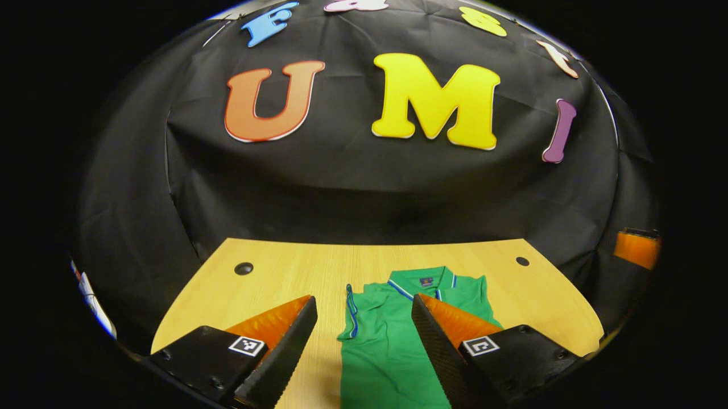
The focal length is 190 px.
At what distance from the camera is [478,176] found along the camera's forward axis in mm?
448

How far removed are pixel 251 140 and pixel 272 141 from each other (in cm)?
6.4

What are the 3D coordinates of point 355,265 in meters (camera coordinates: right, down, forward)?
(-0.019, 0.160, 0.421)

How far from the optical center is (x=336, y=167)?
1.382ft

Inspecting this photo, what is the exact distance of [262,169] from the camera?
40.8cm

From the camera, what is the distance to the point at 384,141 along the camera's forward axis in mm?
399

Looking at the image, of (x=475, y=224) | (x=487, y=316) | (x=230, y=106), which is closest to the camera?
(x=487, y=316)

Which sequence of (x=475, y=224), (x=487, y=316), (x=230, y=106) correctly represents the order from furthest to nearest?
1. (x=475, y=224)
2. (x=230, y=106)
3. (x=487, y=316)

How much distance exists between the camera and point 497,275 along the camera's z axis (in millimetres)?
360

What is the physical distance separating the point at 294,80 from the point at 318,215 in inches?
16.24

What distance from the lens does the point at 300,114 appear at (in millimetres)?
358

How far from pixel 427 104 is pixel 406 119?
72 mm

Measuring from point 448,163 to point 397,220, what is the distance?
22.8 centimetres

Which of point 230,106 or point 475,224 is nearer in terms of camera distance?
point 230,106

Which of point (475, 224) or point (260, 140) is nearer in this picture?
point (260, 140)

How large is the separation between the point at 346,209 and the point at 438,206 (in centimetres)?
25.9

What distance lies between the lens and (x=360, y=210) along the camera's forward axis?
0.49 m

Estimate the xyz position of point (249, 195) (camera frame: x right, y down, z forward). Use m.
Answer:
(-0.324, -0.038, 0.443)

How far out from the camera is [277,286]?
0.33m

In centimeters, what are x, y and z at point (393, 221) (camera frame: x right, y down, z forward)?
(8.6, 4.7, 51.2)

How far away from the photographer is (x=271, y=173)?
0.41 metres

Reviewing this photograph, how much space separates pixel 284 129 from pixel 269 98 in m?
0.11

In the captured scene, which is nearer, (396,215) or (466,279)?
(466,279)
